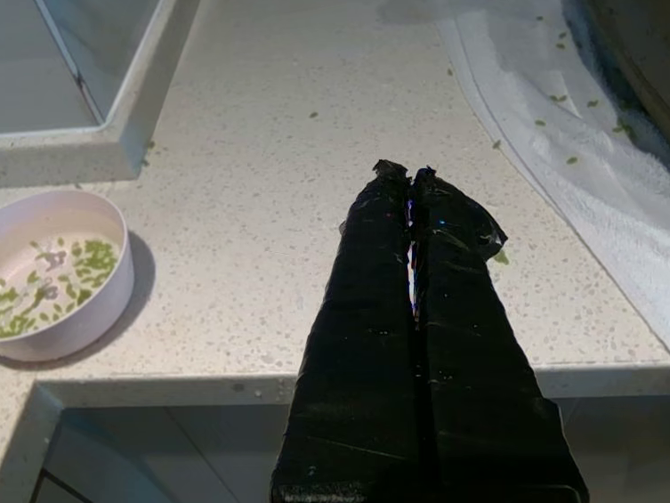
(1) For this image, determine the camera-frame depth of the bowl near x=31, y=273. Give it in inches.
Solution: It's about 15.7in away.
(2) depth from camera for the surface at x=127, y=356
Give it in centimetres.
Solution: That's 36.9cm.
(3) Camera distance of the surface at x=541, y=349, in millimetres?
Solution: I'd say 343mm.
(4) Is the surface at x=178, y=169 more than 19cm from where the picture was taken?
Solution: yes
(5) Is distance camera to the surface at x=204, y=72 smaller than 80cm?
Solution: yes
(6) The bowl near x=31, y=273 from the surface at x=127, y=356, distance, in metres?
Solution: Best guess: 0.097m.
